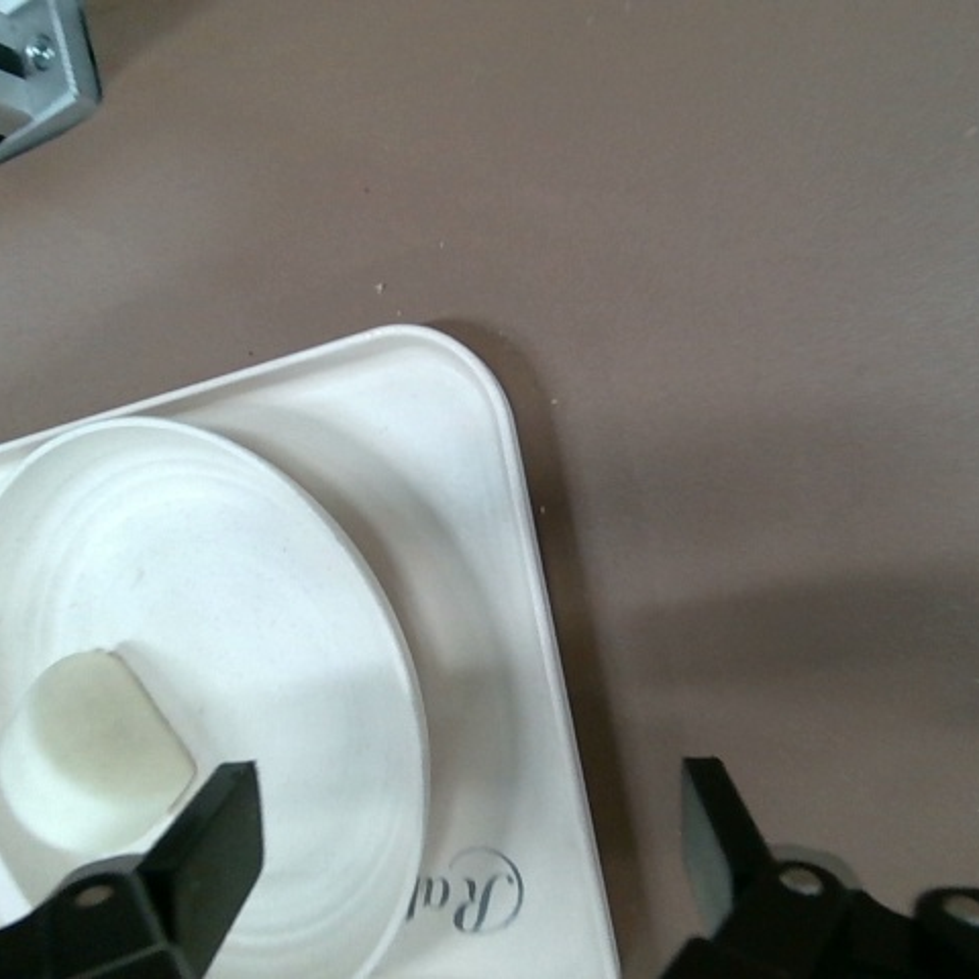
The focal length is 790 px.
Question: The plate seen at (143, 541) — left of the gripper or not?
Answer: Yes.

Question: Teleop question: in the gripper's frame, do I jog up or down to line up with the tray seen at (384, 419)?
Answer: Up.

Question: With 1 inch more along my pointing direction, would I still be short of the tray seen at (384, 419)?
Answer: Yes.

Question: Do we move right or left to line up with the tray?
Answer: Left.

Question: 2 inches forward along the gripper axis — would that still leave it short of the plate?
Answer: Yes.

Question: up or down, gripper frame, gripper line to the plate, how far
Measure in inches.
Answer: Up 1.2 inches.

